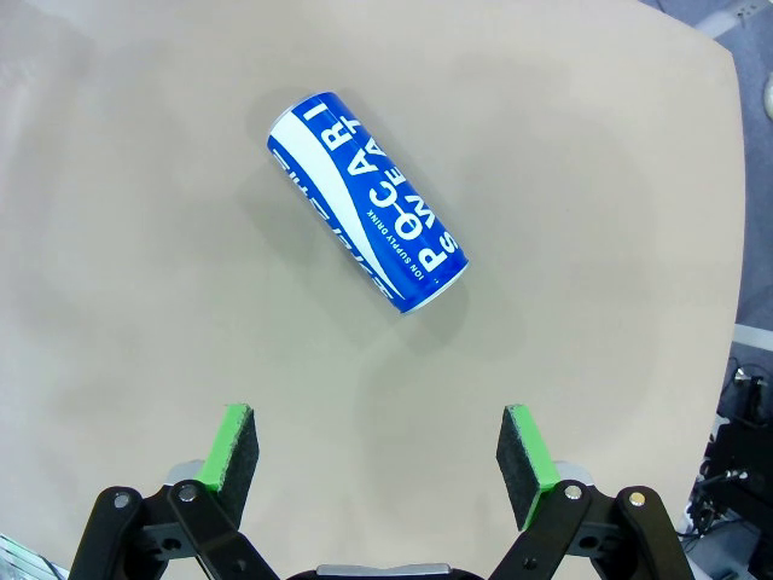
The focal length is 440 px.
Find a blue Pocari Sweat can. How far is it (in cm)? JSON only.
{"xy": [365, 207], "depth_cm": 22.8}
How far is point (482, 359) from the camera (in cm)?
28.7
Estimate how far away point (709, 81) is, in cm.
27.9
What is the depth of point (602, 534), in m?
0.083
